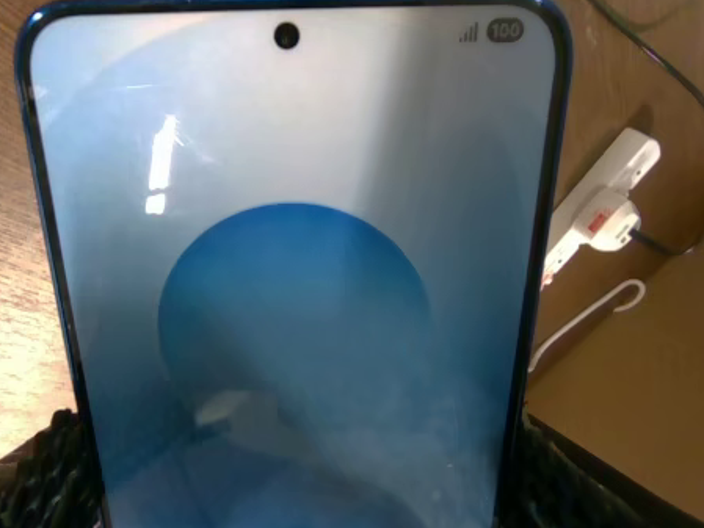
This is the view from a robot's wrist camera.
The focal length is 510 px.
Input: From the camera, how far is the surface at x=309, y=398? Report lengths in mm.
Output: 87 mm
Input: Is the surface at x=27, y=234 or is the surface at x=609, y=359 the farther one from the camera?
Output: The surface at x=609, y=359
Input: Is the surface at x=624, y=77 at a shallower depth than the surface at x=430, y=426? (Y/N)
Output: N
Input: Tell me the distance from the camera to the surface at x=80, y=130. Report lengths in mm.
Output: 71 mm
